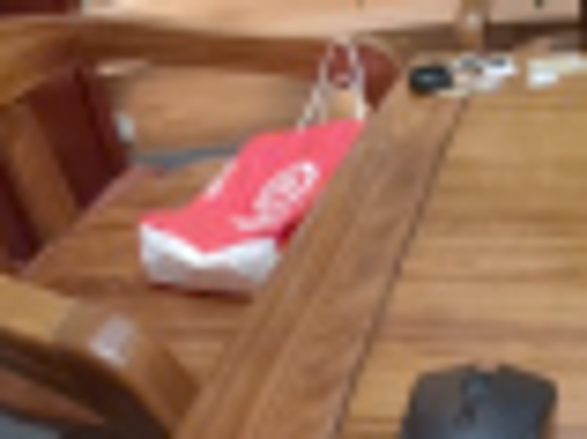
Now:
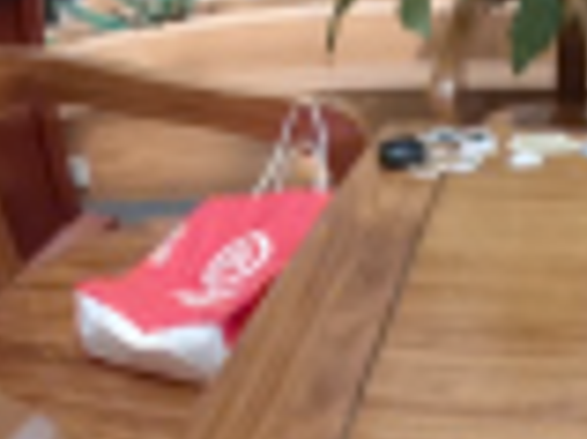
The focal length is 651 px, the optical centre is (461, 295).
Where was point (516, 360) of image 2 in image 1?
[529, 240]
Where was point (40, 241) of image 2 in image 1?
[94, 192]
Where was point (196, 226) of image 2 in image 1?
[245, 161]
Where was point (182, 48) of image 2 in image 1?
[216, 1]
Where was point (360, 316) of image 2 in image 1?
[396, 212]
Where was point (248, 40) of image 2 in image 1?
out of view
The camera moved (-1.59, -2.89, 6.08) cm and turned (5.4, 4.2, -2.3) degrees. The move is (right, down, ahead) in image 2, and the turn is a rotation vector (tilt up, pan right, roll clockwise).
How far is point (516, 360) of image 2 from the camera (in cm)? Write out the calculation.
Match in image 1: (529, 240)
Lens distortion: small
Corrected for the turn = (529, 240) rotated by (-5.4, -4.2, 2.3) degrees = (482, 303)
Shift in y = 303 - 360 = -57 px
Pixels from centre = 303 - 295 = 8 px
Depth = (focal length * move down - pixels from centre * move ahead) / shift = (651 * (-2.89) - 8 * 6.08) / (-57) = (-1881.39 - 48.64) / (-57) = -1930.03 / (-57) = 33.9 cm
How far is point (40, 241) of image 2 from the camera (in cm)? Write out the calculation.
Match in image 1: (94, 192)
Lens distortion: too large to triangulate
Depth: about 142.1 cm
